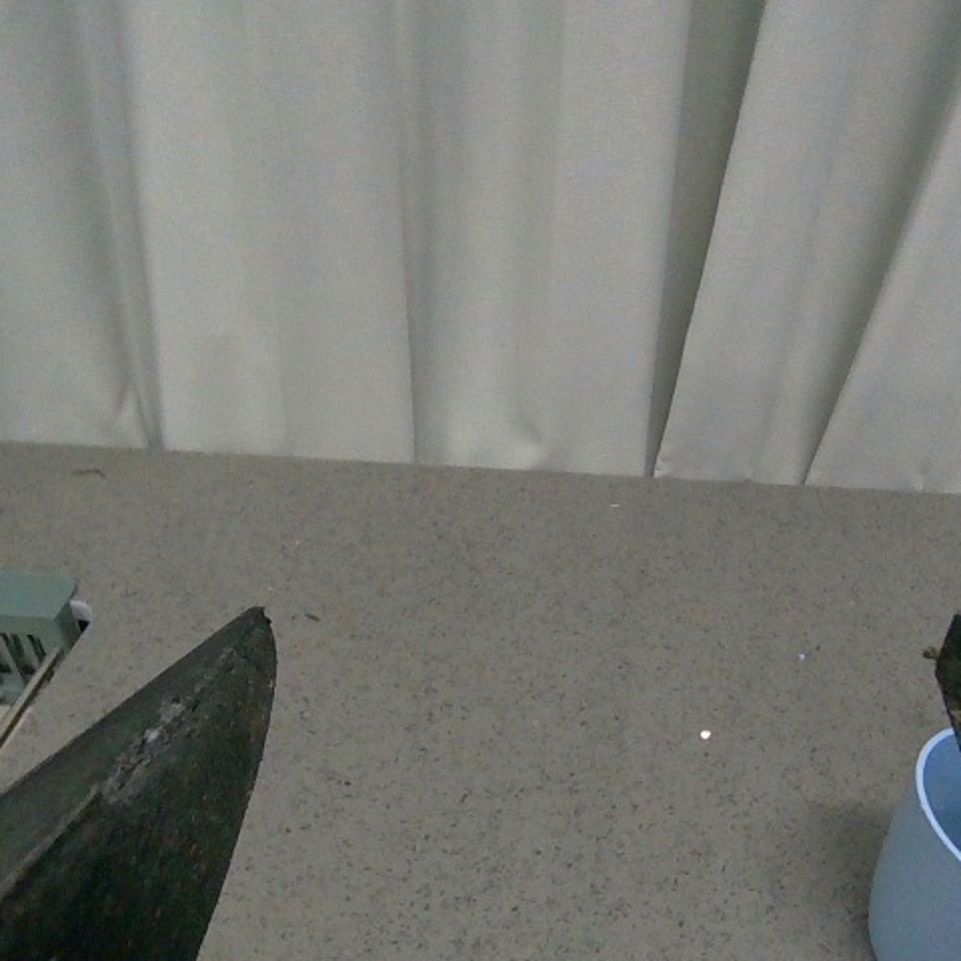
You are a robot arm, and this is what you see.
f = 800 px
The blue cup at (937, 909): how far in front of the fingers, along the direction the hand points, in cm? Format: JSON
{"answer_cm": 9.6}
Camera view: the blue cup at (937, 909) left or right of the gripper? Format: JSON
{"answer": "right"}
